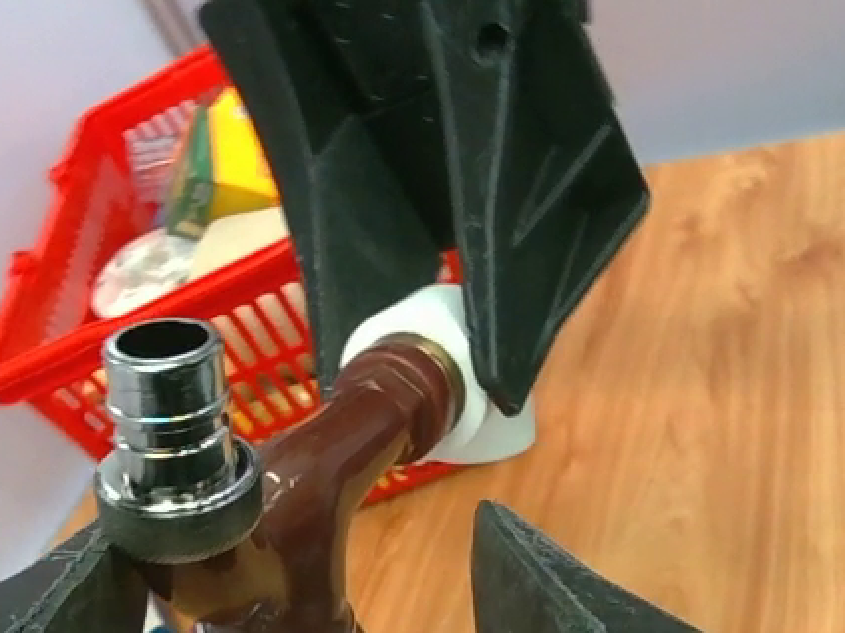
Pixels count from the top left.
Measure the sideways offset of the brown faucet from the jaws. Round it.
Answer:
Left: 1 cm.
I need to know whether the white elbow fitting located at (442, 329) is less than 5 cm from the hand's fingertips.
Answer:
No.
